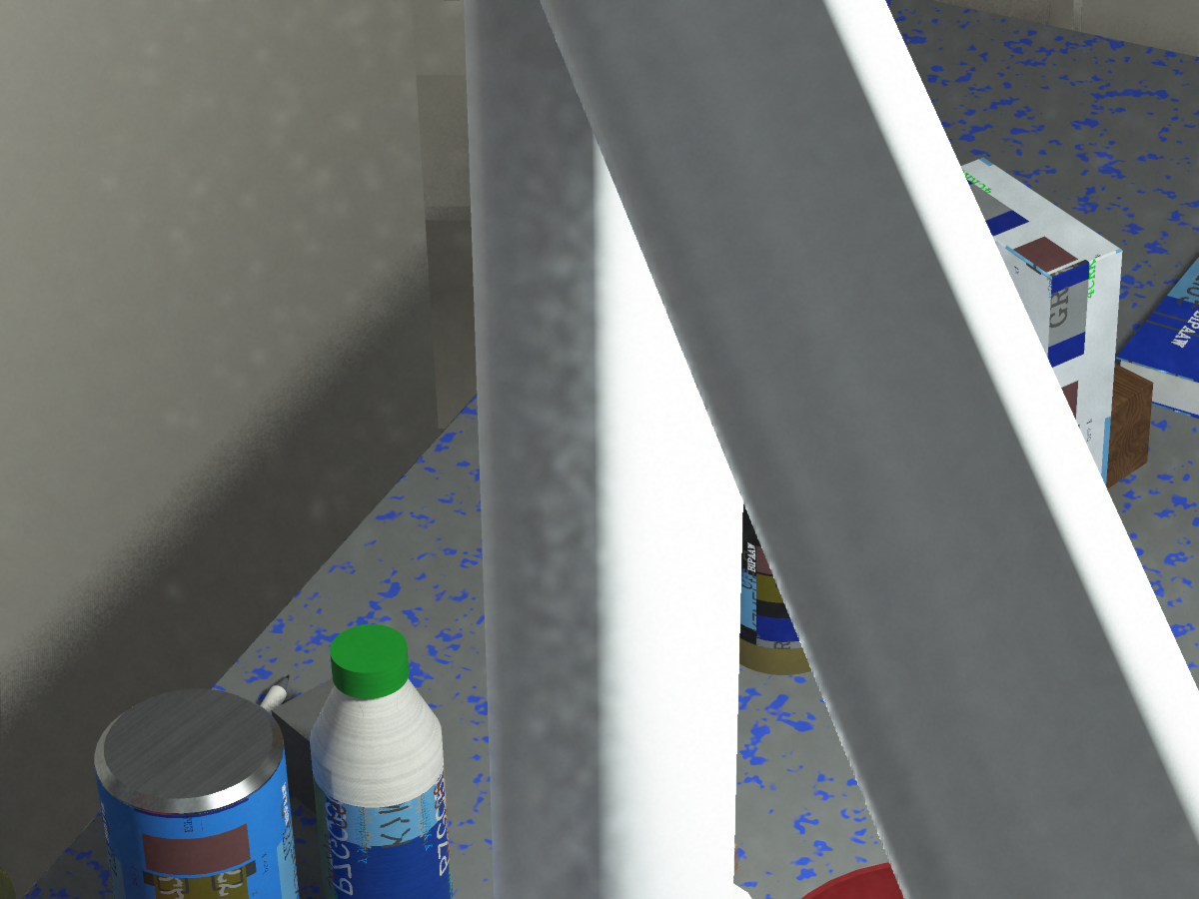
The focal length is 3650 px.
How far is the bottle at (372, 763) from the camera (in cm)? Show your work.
Physical span ≈ 5.1 cm
Edge pixels: (312, 768), (443, 759)
Span in pixels = √((443 - 312)² + (768 - 759)²) = 131 px
Distance = focal length × physical span / span in pixels = 3650 × 5.1 / 131 = 142.1 cm
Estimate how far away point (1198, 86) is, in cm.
202.7
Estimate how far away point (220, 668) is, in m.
2.297
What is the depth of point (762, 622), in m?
1.605
